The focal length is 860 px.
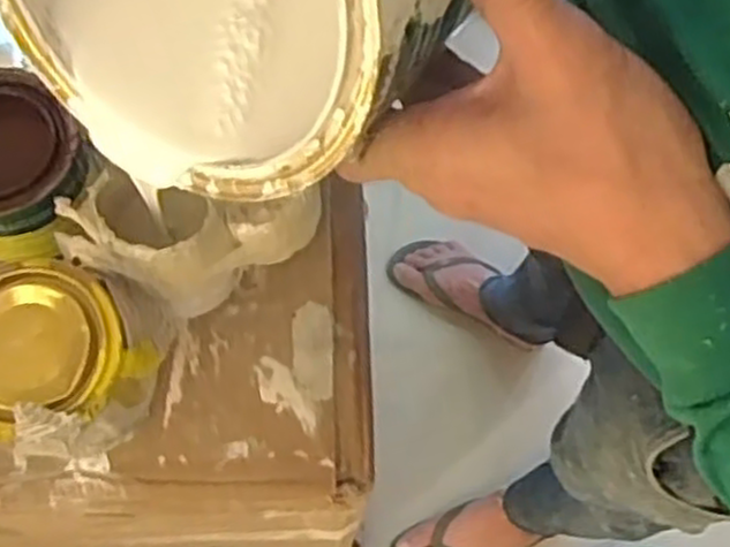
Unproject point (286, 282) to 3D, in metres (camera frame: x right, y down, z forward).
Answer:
(-0.040, 0.005, 0.433)

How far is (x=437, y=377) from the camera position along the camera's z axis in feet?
4.429

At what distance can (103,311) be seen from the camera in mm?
344

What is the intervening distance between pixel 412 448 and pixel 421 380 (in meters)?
0.110

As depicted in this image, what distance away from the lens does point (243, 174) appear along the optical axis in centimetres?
30.5

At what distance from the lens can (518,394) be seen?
4.394 ft

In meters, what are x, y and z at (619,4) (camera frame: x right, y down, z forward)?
(0.091, -0.097, 0.309)

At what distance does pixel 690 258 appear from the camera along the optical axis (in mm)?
266

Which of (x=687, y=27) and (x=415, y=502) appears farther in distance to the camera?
(x=415, y=502)

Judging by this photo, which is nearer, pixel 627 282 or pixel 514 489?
pixel 627 282

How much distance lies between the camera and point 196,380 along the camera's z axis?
0.416 metres

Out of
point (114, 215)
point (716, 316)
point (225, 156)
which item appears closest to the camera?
point (716, 316)

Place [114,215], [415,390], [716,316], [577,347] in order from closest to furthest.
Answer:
[716,316] → [114,215] → [577,347] → [415,390]

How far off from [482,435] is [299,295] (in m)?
0.926

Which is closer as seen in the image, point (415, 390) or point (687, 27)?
point (687, 27)

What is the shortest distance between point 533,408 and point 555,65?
1.117 m

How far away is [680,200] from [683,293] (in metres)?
0.029

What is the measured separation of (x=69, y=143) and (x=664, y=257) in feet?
0.839

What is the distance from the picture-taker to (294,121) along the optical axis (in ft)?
1.012

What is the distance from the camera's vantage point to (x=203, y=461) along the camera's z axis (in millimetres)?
407

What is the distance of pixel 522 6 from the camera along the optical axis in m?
0.258

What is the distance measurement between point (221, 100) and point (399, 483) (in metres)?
1.020

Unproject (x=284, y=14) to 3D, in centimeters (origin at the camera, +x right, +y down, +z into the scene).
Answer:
(-3.1, -9.8, 32.5)
